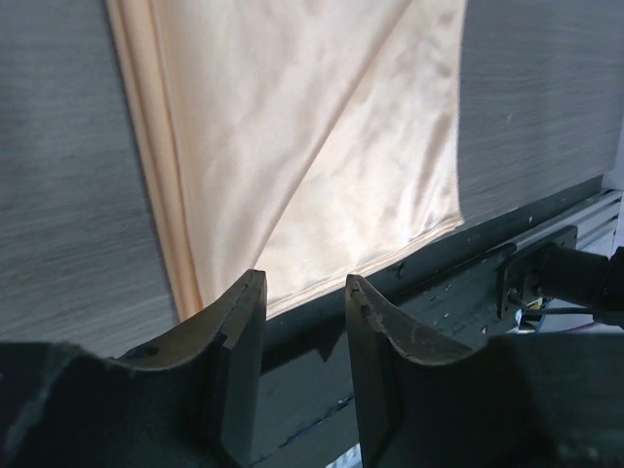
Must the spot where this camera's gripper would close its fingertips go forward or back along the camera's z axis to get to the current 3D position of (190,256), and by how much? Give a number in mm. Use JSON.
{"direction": "forward", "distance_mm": 46}

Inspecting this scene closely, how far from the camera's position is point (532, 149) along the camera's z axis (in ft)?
1.314

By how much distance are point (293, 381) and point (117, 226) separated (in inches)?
5.96

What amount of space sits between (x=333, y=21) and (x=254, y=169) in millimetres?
98

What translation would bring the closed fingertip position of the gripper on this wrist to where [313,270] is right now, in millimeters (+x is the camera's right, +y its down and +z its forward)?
(4, 4, 99)

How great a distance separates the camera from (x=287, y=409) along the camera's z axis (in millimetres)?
255

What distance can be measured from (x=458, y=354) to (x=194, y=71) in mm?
168

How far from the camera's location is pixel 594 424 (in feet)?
0.098

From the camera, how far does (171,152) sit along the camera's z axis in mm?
180

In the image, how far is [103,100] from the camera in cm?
15.8

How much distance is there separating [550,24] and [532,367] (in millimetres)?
456

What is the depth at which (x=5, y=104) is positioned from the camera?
140 mm

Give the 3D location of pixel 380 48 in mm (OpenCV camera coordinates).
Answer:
(44, -121, 245)

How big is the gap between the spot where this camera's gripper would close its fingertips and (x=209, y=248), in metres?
0.073

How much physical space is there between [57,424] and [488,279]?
41.2 cm

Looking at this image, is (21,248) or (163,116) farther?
(163,116)

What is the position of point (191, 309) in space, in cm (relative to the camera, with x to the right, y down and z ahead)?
(-6.4, 3.9, 20.1)

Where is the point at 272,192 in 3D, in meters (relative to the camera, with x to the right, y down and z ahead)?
(-0.023, -0.025, 0.217)

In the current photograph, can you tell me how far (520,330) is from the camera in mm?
453

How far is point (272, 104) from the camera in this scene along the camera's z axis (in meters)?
0.206

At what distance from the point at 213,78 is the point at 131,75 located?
37mm

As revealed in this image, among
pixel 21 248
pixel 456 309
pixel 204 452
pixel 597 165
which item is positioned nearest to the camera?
pixel 204 452

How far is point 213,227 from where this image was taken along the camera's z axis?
7.84 inches

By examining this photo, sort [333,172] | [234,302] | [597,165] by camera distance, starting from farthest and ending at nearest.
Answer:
[597,165] → [333,172] → [234,302]

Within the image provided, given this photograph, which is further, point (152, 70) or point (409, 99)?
point (409, 99)

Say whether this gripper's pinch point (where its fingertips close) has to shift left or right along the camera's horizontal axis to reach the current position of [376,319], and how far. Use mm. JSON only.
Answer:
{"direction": "right", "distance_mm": 19}

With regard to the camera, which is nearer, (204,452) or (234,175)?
(204,452)
